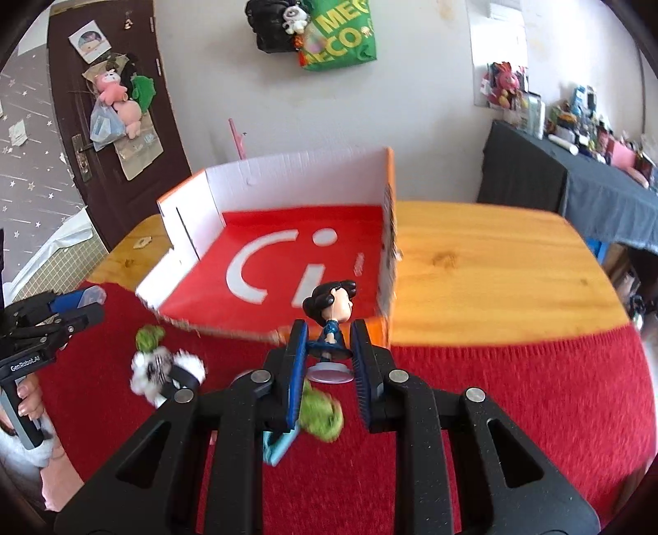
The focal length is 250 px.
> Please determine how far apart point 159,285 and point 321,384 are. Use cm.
23.6 cm.
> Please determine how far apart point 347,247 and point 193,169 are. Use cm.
168.8 cm.
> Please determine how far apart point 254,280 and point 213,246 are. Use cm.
12.7 cm.
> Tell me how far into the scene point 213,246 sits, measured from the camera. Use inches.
14.5 in.
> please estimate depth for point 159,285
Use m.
0.272 m.
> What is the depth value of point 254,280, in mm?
294 mm.
